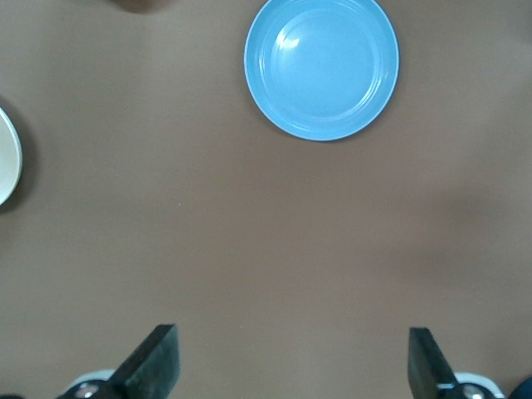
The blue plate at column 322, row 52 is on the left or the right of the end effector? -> right
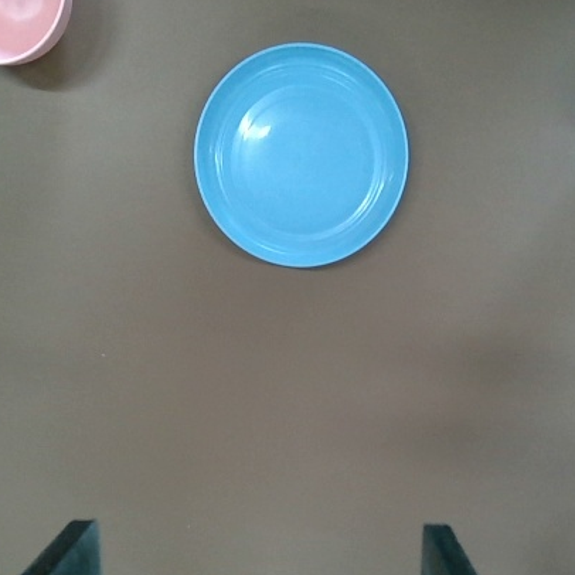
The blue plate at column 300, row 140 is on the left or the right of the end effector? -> right
